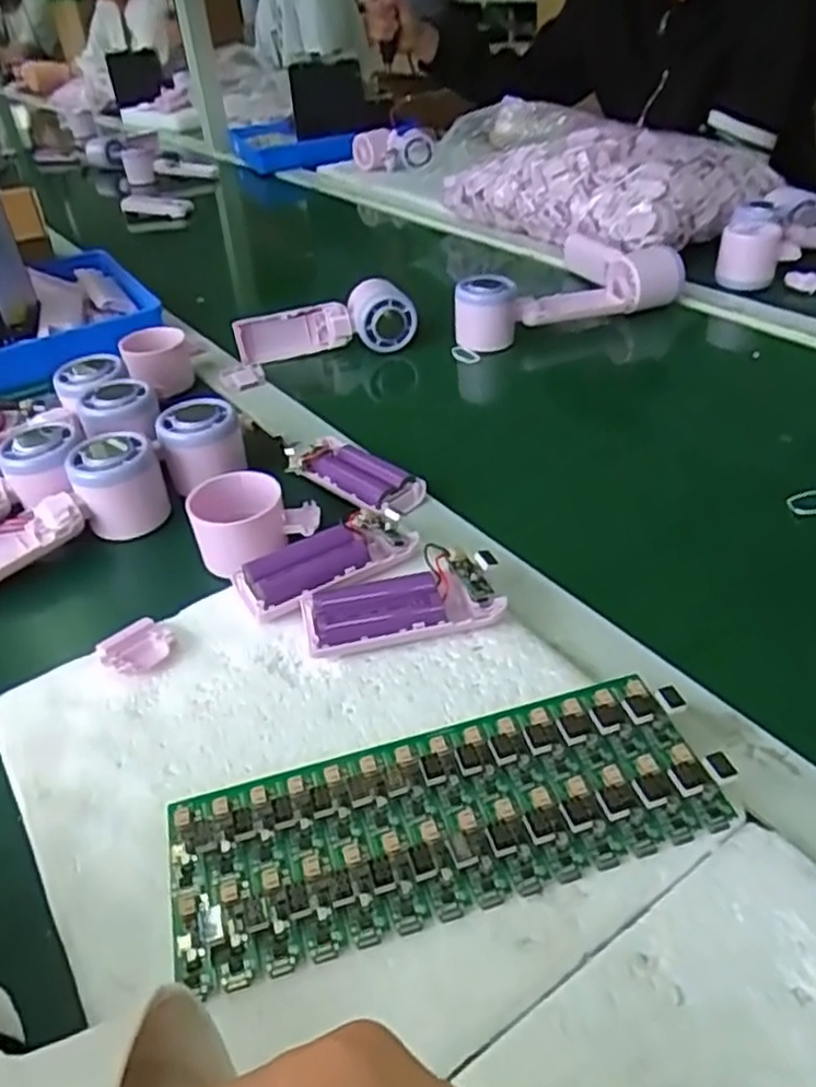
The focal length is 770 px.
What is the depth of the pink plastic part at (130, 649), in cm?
41.3
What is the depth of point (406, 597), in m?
0.398
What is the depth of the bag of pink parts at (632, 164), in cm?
95.0
